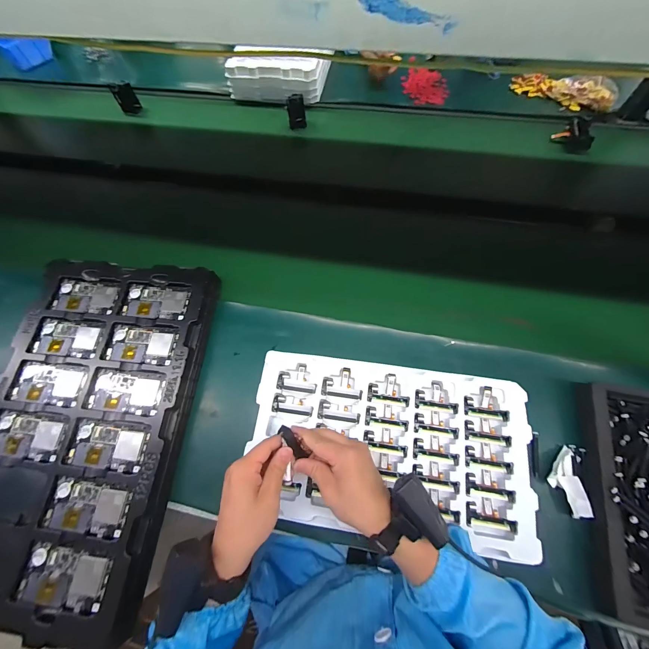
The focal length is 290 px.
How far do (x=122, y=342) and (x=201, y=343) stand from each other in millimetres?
135

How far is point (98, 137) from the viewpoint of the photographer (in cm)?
92.3

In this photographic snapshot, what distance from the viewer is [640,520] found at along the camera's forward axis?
1.245 ft

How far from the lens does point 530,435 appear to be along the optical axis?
1.484 feet

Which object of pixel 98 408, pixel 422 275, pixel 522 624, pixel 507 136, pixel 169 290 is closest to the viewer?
pixel 522 624

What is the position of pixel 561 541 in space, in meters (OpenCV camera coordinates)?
(0.333, 0.305, 0.413)

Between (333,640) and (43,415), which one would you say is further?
(43,415)

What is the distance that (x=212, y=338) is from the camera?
55.4 cm

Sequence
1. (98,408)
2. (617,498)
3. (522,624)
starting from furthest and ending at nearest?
(98,408) > (617,498) > (522,624)

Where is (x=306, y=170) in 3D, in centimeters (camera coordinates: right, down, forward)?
(-5.2, -44.8, 85.6)

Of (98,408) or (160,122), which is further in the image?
(160,122)

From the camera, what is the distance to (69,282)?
0.568m

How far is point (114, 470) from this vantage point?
448mm

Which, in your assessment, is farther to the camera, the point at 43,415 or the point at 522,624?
the point at 43,415

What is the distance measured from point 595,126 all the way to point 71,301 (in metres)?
1.247

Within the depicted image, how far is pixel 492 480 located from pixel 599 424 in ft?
0.581

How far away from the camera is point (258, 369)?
1.748 feet

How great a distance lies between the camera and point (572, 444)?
452 millimetres

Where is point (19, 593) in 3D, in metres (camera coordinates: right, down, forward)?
(-0.416, 0.366, 0.401)

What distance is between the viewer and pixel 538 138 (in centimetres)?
71.3

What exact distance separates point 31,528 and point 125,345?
28.3 centimetres

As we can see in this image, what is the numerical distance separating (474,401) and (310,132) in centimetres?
77.4

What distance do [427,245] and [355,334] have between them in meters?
0.260
